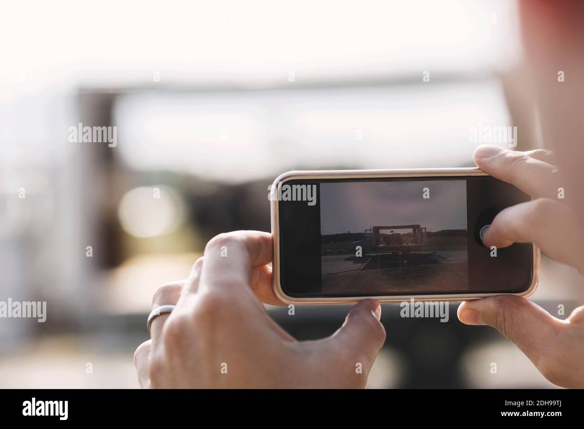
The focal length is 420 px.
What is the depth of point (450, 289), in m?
0.229
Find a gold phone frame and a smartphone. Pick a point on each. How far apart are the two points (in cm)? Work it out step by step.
Gold phone frame: pixel (375, 174), depth ≈ 22.4 cm
Smartphone: pixel (393, 236), depth ≈ 22.8 cm
Offset across the image ≈ 3.5 cm
Depth offset = 22.8 − 22.4 = 0.4 cm
Distance = √(offset across the image² + depth offset²) = √(3.5² + 0.4²) = 3.5 cm
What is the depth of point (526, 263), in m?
0.226
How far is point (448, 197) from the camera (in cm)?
23.0
